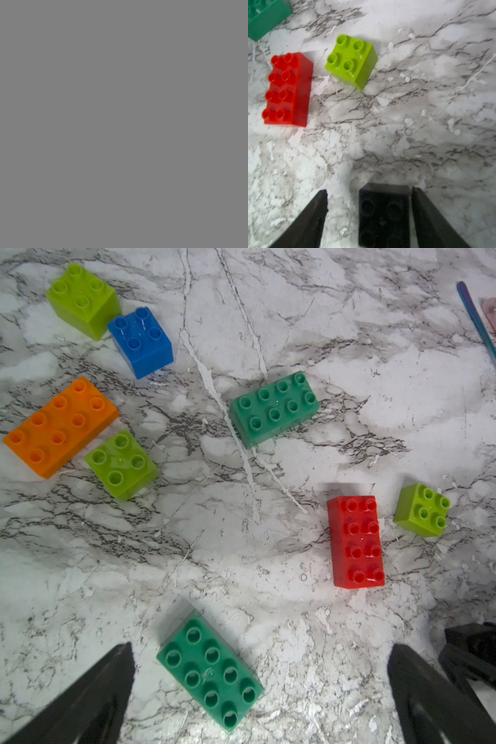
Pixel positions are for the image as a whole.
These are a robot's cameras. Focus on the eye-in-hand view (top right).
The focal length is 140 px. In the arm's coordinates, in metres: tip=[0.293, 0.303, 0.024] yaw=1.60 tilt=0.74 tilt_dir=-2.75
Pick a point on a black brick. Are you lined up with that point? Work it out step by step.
Black brick: at (384, 212)
Spot straight below the gripper: (369, 199)
Offset right in the image ≈ 0.012 m
Offset up in the image ≈ -0.004 m
Image right, in the arm's axes = (cos(yaw), sin(yaw)) = (cos(1.60), sin(1.60)) = (-0.029, 1.000)
Image up, in the arm's axes = (-sin(yaw), cos(yaw)) = (-1.000, -0.029)
Move = offset right × image right + offset up × image up = 0.012 × (-0.029, 1.000) + (-0.004) × (-1.000, -0.029) = (0.004, 0.012) m
Goal = tip + move = (0.293, 0.303) + (0.004, 0.012) = (0.297, 0.315) m
Distance to move = √(0.004² + 0.012²) = 0.013 m
Lined up (within 0.02 m)? 0.013 < 0.02, so yes
